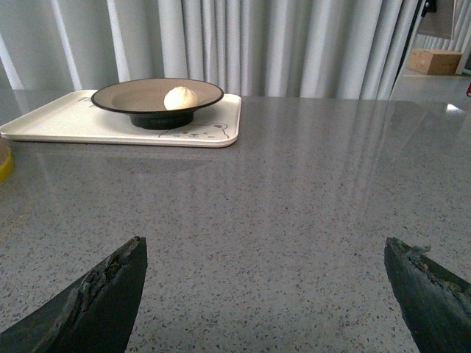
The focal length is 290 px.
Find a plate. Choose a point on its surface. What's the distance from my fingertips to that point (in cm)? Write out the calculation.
Where the fingertips would meet: pixel (258, 245), depth: about 10.0 cm
Plate: pixel (137, 98), depth: about 55.7 cm
Forward = object depth - fingertip depth = 55.7 - 10.0 = 45.7 cm
Right of the fingertips: about -19.4 cm
Down from the fingertips: about -17.8 cm
Total distance = sqrt(forward^2 + right^2 + down^2) = sqrt(45.7^2 + (-19.4)^2 + (-17.8)^2) = 52.7 cm
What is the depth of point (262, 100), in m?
0.68
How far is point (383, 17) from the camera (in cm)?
62.4
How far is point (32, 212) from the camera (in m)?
0.30
